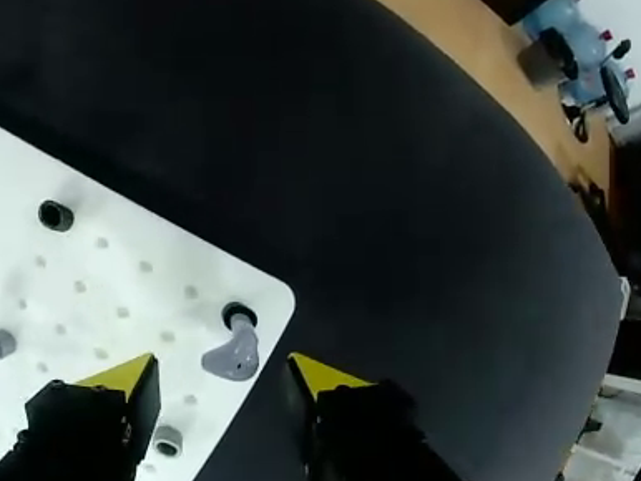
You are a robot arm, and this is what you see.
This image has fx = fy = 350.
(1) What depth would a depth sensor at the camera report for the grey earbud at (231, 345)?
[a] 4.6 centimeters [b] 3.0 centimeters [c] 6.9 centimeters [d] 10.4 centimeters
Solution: [d]
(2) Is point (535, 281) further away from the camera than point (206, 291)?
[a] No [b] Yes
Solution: [b]
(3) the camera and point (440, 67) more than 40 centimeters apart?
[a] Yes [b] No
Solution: [b]
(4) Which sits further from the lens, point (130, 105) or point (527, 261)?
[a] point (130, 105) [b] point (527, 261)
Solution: [b]
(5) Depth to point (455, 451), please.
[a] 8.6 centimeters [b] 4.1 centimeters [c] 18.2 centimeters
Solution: [c]
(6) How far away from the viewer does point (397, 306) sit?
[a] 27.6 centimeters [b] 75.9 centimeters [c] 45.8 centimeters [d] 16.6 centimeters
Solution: [d]
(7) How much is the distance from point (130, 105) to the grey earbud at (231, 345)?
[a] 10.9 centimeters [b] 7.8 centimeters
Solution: [a]
